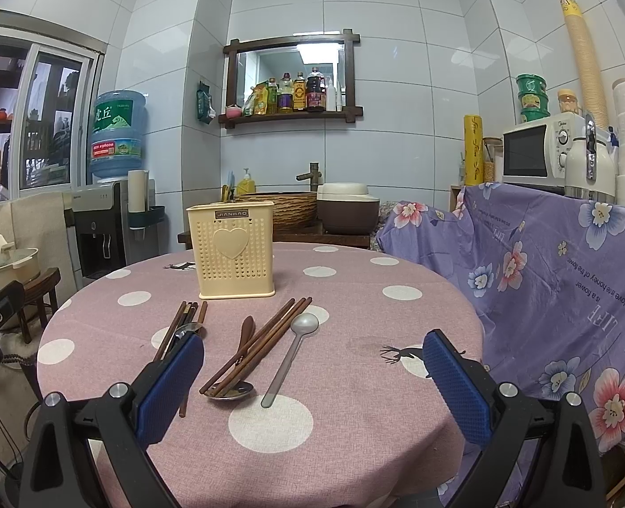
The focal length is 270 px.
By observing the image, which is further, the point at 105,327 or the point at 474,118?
the point at 474,118

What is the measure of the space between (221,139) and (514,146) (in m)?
1.498

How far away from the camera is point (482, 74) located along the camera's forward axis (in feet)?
3.491

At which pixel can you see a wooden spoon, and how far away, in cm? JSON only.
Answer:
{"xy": [245, 334], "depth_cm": 32.7}

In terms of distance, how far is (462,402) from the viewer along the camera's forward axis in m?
0.070

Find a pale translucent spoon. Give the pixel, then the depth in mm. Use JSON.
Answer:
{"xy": [294, 350], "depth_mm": 309}

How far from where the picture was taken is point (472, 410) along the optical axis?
63 millimetres

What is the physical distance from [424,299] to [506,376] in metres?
0.460

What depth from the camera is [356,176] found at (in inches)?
55.52

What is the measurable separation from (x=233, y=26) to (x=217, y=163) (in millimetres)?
949

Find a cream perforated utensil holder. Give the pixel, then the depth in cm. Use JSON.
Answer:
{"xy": [235, 251], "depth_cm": 43.7}

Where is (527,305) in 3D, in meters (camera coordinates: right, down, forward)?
(0.603, 0.144, 0.582)

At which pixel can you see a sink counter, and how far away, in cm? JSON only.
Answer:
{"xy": [285, 217], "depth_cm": 108.1}

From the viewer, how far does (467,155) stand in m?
1.122

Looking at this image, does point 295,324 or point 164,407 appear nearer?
point 164,407

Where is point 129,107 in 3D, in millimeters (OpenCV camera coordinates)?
(-791, -633, 854)

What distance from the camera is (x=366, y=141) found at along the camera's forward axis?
1.356 meters

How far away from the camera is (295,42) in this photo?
1.202 m

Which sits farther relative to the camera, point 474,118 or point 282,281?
point 474,118

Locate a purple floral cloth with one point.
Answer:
[556,279]

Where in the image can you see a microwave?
(543, 150)

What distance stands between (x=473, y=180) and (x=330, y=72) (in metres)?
0.957

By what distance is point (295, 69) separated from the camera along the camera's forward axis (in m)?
1.293
